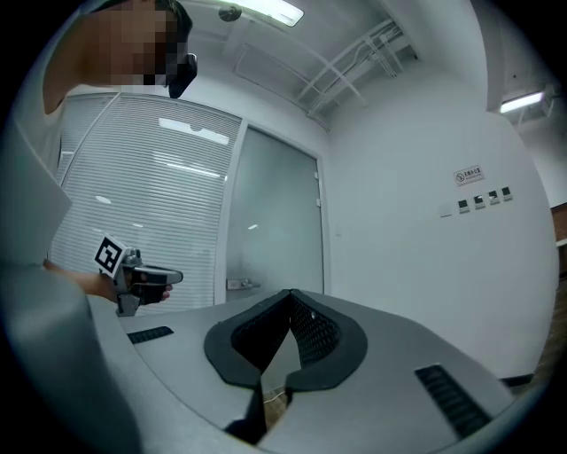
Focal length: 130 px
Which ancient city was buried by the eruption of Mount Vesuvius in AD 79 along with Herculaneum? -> Pompeii was buried by that eruption.
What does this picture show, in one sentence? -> It shows a wide-angle view of a white-walled room, with a black gripper in the foreground and a person at the left holding a device with a square black-and-white marker on it.
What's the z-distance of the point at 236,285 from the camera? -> about 31.0 inches
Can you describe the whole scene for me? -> A person on the left, with their face pixelated, holds a gripper-like device bearing a black-and-white marker beside a grey surface. Behind them are a glass panel with horizontal blinds and a frosted glass door, while a plain white wall with a row of switches and a small sign fills the right side. Black gripper fingers are at the bottom centre, and there are ceiling lights overhead.
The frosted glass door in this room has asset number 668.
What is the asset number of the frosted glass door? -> 668
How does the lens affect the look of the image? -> It is a fisheye-style view, with curved lines and dark, rounded corners.
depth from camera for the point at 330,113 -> about 72.2 inches
